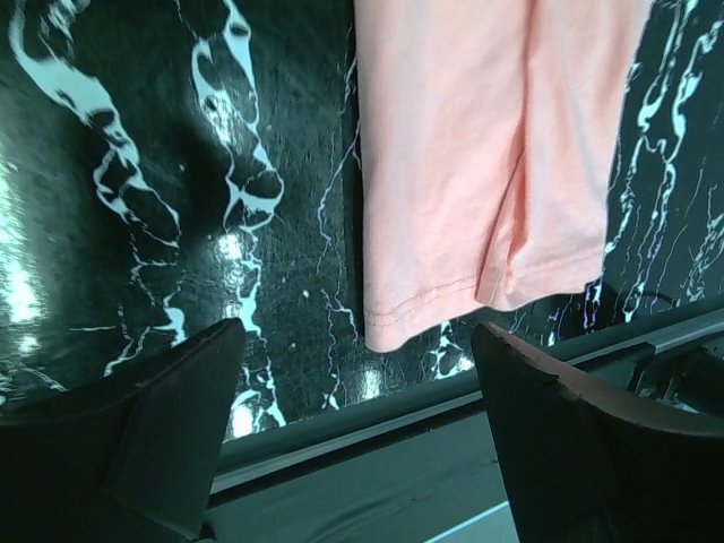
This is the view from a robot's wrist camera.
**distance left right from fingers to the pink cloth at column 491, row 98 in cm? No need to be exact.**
right: 7

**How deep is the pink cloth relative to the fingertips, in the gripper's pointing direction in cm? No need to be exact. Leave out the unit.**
14

